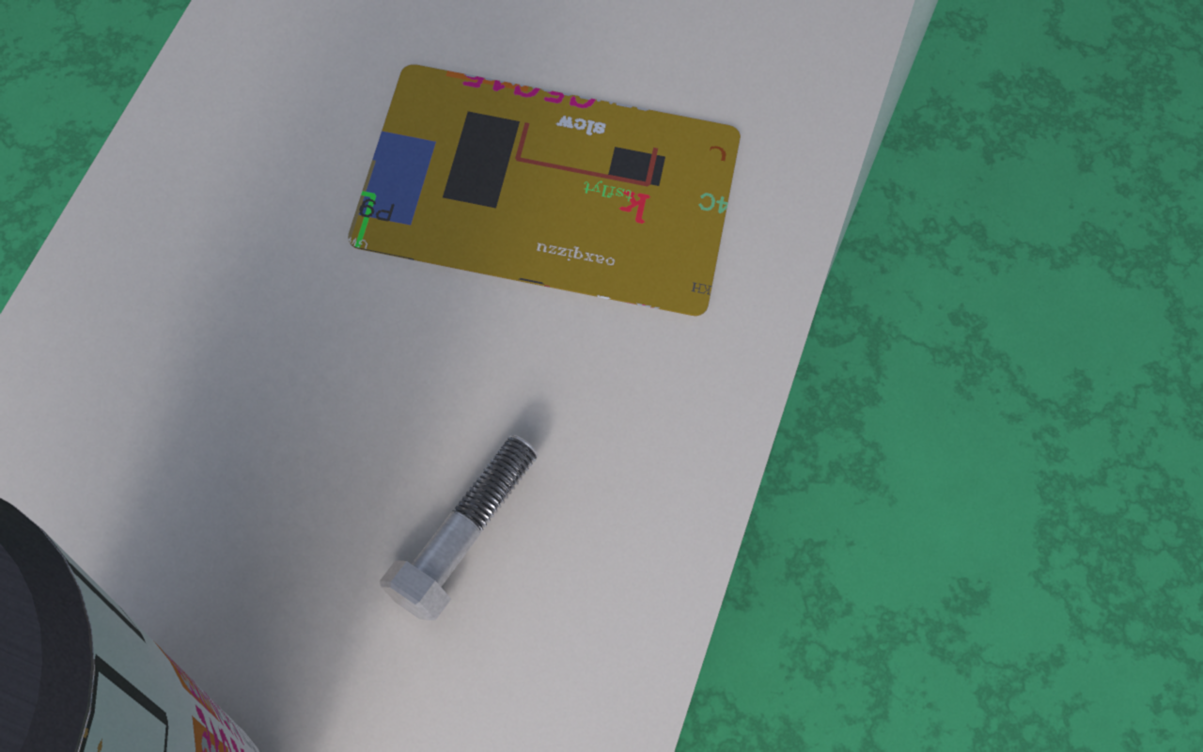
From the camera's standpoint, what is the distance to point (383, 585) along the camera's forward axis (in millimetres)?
283

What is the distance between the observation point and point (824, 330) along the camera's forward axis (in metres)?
1.003

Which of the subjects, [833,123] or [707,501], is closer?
[707,501]

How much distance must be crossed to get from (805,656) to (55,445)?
2.204 feet

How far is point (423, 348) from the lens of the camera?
0.315 meters

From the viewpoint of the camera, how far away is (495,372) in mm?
313

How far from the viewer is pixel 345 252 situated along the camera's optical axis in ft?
1.065

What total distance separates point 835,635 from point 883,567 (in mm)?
59

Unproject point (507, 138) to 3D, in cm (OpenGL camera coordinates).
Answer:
(-2.3, 5.8, -33.9)

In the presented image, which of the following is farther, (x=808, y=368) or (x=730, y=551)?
(x=808, y=368)

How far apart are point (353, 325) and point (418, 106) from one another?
6.1 centimetres

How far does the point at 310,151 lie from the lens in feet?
1.102

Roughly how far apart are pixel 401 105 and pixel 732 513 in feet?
0.426

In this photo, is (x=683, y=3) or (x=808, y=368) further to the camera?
(x=808, y=368)

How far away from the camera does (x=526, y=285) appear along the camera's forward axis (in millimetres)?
323

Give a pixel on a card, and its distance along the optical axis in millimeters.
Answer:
(549, 189), 333 millimeters

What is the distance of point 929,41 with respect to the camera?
3.664 feet

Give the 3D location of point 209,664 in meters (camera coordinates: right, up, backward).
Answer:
(-0.080, -0.059, -0.283)
